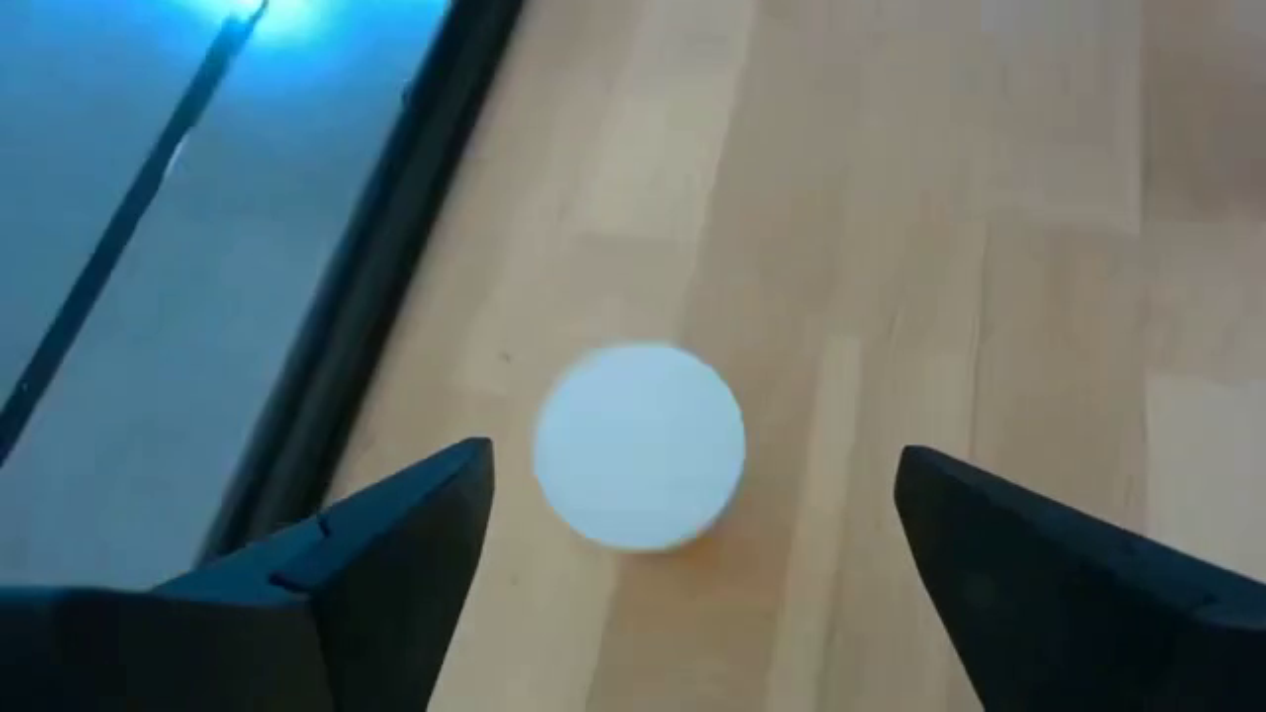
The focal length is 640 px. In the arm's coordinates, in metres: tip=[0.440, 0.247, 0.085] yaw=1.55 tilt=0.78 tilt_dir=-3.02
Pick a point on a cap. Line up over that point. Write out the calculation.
Cap: pixel (637, 445)
Where the gripper would land: (703, 499)
Offset right in the image: about -0.013 m
Offset up in the image: about 0.012 m
Image right, in the arm's axes = (cos(yaw), sin(yaw)) = (cos(1.55), sin(1.55)) = (0.021, 1.000)
Image up, in the arm's axes = (-sin(yaw), cos(yaw)) = (-1.000, 0.021)
Move = offset right * image right + offset up * image up = -0.013 * (0.021, 1.000) + 0.012 * (-1.000, 0.021) = (-0.012, -0.013) m
Target = tip + move = (0.440, 0.247) + (-0.012, -0.013) = (0.428, 0.234) m
Distance to move = sqrt((-0.012)^2 + (-0.013)^2) = 0.018 m
Already lined up (within 0.02 m)? 0.018 < 0.02, so yes
